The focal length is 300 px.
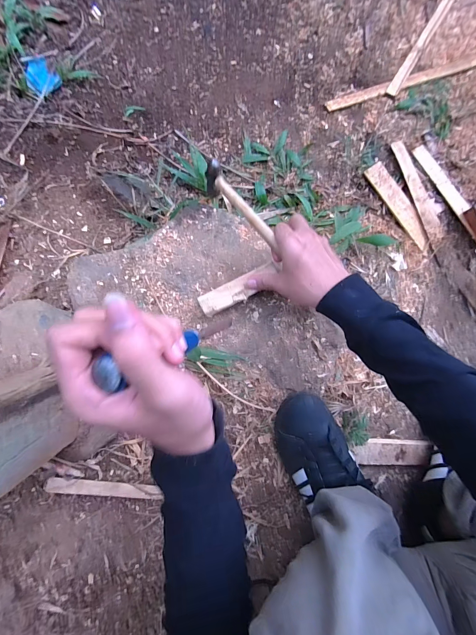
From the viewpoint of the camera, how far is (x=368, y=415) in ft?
1.72

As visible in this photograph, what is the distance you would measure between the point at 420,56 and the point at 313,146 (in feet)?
1.29

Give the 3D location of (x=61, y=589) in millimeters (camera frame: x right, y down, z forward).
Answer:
(-246, 380, 419)

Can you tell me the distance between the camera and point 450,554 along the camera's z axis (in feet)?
1.24

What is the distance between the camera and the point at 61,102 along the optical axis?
61.8cm

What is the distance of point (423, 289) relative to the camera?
63.3 cm

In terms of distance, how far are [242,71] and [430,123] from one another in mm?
459

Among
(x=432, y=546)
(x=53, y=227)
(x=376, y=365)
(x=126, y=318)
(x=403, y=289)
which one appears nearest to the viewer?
(x=126, y=318)

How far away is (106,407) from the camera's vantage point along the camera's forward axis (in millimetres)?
168

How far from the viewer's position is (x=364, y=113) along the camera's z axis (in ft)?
2.24

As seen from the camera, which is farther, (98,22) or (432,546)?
(98,22)

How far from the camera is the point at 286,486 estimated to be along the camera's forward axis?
19.91 inches

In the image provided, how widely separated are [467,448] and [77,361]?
0.32m

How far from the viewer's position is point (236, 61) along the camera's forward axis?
697mm

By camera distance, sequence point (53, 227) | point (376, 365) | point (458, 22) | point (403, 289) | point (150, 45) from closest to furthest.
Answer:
1. point (376, 365)
2. point (53, 227)
3. point (403, 289)
4. point (150, 45)
5. point (458, 22)

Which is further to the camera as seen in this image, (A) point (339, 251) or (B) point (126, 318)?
(A) point (339, 251)

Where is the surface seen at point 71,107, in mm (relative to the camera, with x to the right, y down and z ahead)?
(-346, -437, 619)

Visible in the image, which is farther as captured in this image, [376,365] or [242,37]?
[242,37]

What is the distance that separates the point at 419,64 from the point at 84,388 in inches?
40.50

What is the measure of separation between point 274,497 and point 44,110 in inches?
34.02

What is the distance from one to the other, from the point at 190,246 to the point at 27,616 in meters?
0.55

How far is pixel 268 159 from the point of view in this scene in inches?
25.84

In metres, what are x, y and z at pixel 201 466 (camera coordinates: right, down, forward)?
(-0.033, 0.136, 0.271)
